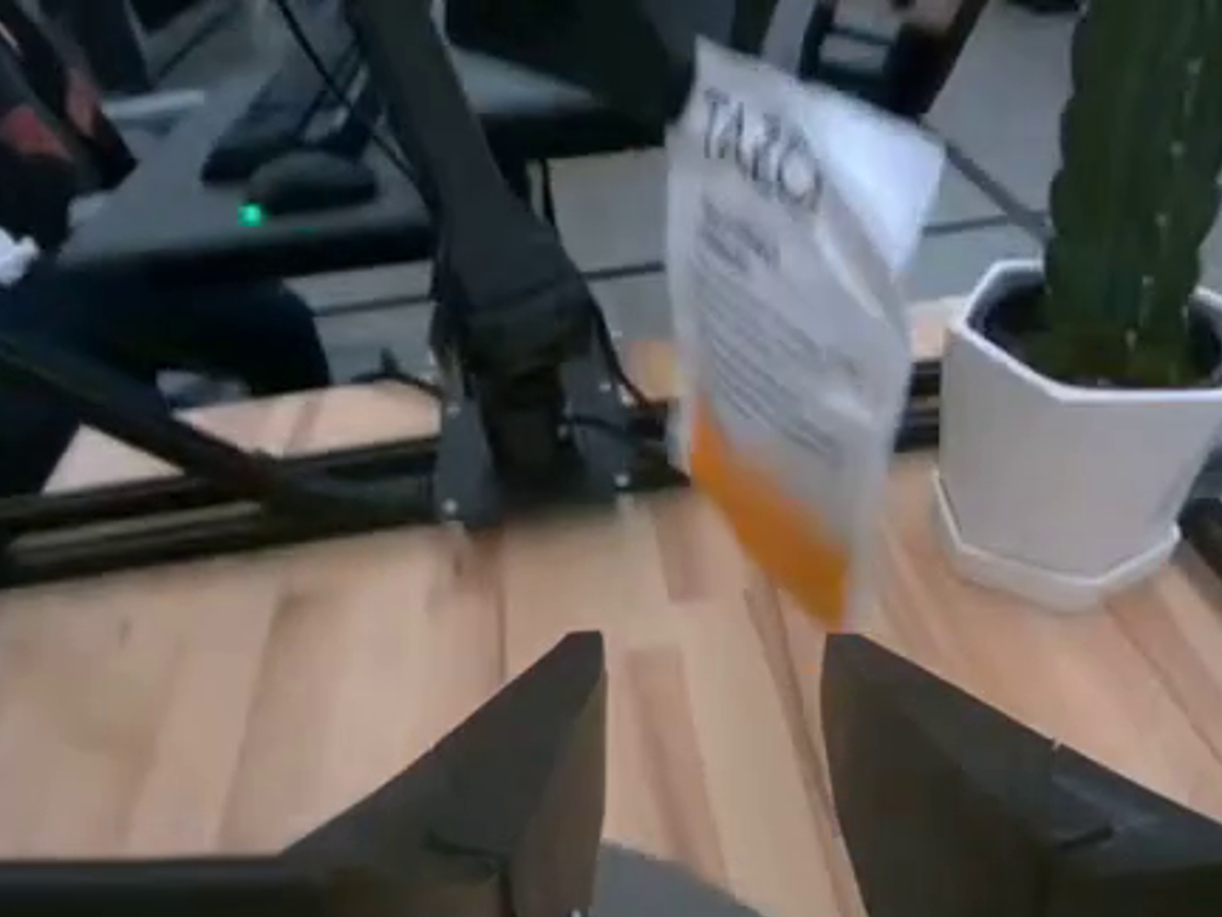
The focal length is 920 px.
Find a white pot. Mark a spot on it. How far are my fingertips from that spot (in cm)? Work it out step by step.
Where the fingertips would meet: pixel (725, 673), depth ≈ 10.9 cm
White pot: pixel (1076, 468), depth ≈ 42.0 cm
Ahead = object depth - fingertip depth = 42.0 - 10.9 = 31.1 cm
Right of the fingertips ≈ 19.2 cm
Down from the fingertips ≈ -4.1 cm
Total distance = √(ahead² + right² + down²) = √(31.1² + 19.2² + (-4.1)²) = 36.8 cm
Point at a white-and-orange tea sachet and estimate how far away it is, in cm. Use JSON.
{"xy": [793, 312], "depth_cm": 15.6}
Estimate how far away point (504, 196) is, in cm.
50.8
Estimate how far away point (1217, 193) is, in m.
0.380
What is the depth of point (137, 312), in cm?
85.2
